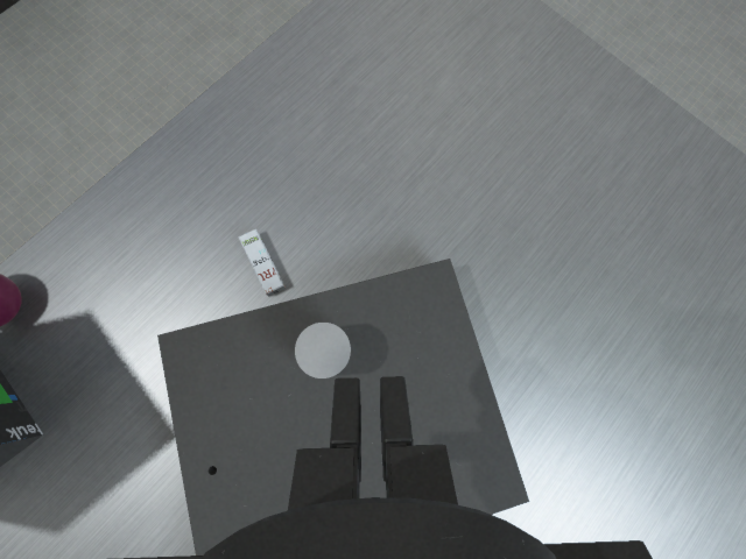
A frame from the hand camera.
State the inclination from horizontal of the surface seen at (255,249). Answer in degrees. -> 1°
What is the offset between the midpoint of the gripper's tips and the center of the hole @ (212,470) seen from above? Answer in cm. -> 10.6 centimetres
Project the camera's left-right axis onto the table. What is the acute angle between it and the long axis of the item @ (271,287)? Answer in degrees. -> 62°
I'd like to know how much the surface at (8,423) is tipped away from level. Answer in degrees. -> 90°
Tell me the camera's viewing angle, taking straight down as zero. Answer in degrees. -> 12°
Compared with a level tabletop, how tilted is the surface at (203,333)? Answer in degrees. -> 0°
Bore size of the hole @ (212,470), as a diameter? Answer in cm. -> 0.5 centimetres
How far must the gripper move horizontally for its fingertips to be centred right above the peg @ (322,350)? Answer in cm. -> 3.0 centimetres
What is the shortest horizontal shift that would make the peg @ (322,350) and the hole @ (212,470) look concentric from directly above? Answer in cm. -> 10.0 centimetres
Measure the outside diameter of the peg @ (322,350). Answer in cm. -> 3.2 centimetres
